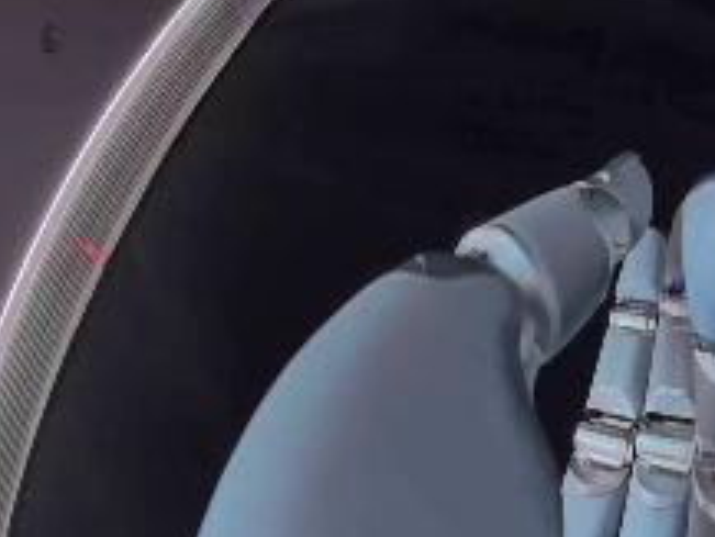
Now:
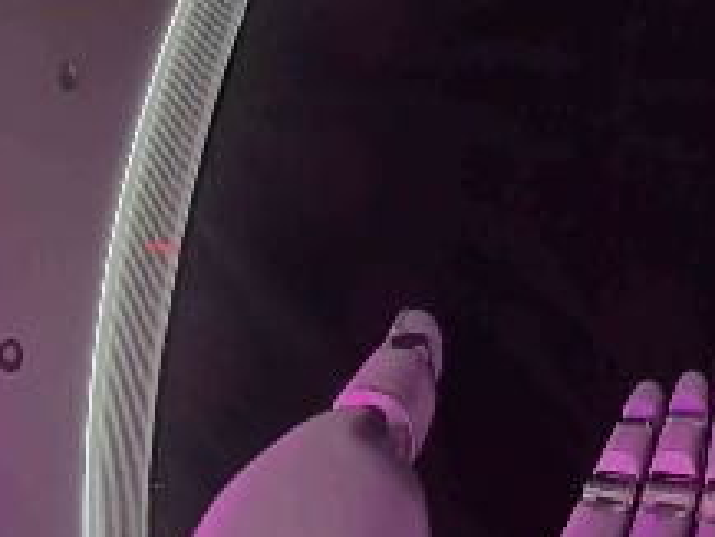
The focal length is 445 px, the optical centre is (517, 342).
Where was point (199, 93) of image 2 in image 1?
[166, 117]
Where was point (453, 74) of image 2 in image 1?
[403, 177]
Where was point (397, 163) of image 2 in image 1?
[331, 247]
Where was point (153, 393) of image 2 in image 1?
[45, 395]
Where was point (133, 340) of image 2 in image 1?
[39, 332]
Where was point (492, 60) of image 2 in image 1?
[443, 175]
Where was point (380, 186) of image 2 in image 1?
[310, 265]
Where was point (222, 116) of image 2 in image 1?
[181, 148]
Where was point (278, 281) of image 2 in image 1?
[191, 328]
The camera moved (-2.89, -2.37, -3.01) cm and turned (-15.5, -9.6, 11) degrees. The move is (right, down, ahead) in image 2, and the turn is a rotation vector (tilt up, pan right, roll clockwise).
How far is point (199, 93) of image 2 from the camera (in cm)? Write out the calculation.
In image 1: (166, 117)
Lens distortion: too large to triangulate
Depth by eye ≈ 112.9 cm
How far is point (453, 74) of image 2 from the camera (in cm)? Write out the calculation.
In image 1: (403, 177)
Lens distortion: too large to triangulate
Depth by eye ≈ 77.9 cm
